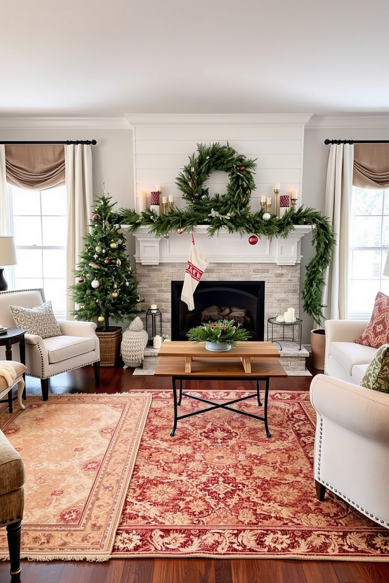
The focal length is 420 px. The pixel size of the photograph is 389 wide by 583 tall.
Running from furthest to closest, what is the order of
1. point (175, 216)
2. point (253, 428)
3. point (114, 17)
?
point (175, 216)
point (253, 428)
point (114, 17)

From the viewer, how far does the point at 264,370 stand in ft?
9.97

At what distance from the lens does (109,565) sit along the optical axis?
187 cm

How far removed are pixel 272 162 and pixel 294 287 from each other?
57.9 inches

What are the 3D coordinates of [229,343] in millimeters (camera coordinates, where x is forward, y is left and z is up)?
(3176, -268, -396)

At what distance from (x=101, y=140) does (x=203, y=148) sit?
4.23ft

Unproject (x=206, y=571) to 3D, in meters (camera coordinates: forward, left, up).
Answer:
(1.82, -0.05, -1.22)

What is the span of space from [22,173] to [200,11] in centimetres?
330

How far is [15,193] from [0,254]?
1.47 meters

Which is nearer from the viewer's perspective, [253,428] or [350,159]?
[253,428]

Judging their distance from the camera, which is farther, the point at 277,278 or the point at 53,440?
the point at 277,278

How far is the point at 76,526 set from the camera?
2.10 metres

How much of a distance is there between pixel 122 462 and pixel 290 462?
1074 millimetres

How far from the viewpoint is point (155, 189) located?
192 inches

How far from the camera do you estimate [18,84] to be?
3.83m

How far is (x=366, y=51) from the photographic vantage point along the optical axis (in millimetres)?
3066

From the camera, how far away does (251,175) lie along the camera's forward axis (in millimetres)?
4777

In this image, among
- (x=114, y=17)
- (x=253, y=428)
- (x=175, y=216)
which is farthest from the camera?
(x=175, y=216)

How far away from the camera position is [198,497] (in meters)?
2.33

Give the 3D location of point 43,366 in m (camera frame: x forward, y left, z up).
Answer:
(3.67, 1.32, -0.66)

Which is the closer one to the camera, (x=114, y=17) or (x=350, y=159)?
(x=114, y=17)

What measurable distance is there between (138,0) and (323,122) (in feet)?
10.4

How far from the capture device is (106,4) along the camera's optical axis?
96.0 inches
